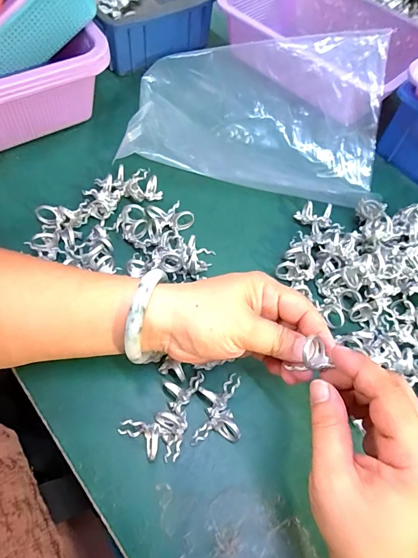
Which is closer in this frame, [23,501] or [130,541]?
[23,501]

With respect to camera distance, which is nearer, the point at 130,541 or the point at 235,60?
the point at 130,541

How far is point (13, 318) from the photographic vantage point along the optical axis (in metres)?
0.24

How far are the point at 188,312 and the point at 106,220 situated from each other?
17.6 centimetres

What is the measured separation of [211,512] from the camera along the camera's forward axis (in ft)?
0.83

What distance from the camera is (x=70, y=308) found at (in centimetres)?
24.0

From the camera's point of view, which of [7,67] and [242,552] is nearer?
[242,552]

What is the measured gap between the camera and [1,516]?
0.18 metres

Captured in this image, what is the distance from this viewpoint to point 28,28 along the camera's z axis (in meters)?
0.32

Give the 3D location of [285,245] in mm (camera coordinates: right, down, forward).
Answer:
(79, -35, 370)

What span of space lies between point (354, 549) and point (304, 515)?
0.09 meters

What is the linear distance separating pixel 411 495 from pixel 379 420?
0.114 ft

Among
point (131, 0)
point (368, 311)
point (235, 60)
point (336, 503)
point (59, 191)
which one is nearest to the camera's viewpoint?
point (336, 503)

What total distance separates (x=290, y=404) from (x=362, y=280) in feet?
0.44

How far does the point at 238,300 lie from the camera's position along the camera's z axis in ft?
0.76

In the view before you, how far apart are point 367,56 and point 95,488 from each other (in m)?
0.49

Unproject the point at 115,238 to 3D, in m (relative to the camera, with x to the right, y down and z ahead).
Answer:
(-0.094, -0.040, 0.359)

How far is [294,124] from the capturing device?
436 millimetres

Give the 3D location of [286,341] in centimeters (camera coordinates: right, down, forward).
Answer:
(5.1, 4.1, 23.6)

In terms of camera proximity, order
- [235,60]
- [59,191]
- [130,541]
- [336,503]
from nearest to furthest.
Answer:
[336,503] < [130,541] < [59,191] < [235,60]

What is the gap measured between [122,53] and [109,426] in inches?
17.56

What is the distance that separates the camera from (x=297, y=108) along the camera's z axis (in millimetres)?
431

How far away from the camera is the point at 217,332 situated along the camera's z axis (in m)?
0.22
